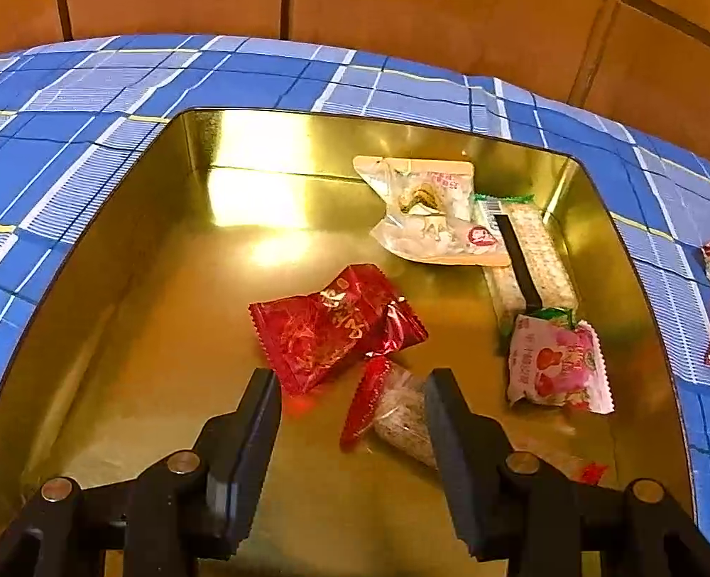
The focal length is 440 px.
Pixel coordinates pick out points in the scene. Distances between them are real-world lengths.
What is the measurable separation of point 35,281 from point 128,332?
0.087m

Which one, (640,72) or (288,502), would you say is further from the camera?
(640,72)

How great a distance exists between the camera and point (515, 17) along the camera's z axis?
0.417 meters

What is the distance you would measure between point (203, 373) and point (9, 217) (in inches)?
8.55

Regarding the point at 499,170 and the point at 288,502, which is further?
the point at 499,170

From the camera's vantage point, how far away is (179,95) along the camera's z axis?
14.51 inches

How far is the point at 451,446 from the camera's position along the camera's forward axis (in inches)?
3.39

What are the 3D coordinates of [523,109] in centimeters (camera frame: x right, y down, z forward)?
(18.0, -18.8, 41.2)

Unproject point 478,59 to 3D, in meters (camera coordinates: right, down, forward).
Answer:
(0.153, -0.279, 0.469)

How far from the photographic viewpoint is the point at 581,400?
193 mm

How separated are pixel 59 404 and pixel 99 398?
2.1cm

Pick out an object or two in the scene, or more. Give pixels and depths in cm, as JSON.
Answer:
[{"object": "barcode", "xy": [490, 208], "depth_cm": 26.7}]

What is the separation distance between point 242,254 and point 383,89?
0.249 m

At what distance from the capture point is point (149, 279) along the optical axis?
0.759 ft

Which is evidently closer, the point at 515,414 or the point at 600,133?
the point at 515,414

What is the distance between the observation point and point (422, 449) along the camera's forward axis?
0.167m

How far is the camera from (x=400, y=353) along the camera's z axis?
0.220 m

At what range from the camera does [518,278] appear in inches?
9.07
